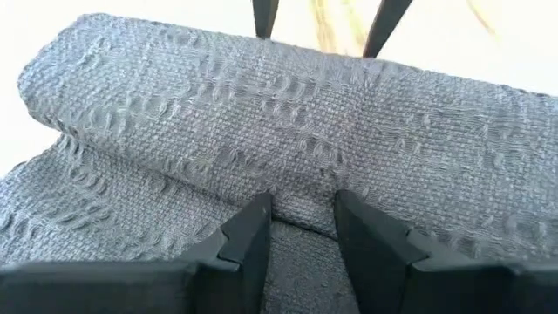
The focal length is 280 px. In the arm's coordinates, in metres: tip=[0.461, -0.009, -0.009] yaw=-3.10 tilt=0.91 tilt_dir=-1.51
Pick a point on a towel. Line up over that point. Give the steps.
Towel: at (304, 196)
Going straight down, the gripper lands at: (307, 208)
Offset right in the image ≈ -0.001 m
Offset up in the image ≈ 0.001 m
Image right, in the arm's axes = (cos(yaw), sin(yaw)) = (cos(-3.10), sin(-3.10)) = (-0.999, -0.042)
Image up, in the arm's axes = (-sin(yaw), cos(yaw)) = (0.042, -0.999)
Move = offset right × image right + offset up × image up = -0.001 × (-0.999, -0.042) + 0.001 × (0.042, -0.999) = (0.001, -0.001) m
Target = tip + move = (0.461, -0.009) + (0.001, -0.001) = (0.462, -0.010) m
Length of the move = √(0.001² + (-0.001)²) = 0.001 m
Lined up already (within 0.02 m)? 0.001 < 0.02, so yes
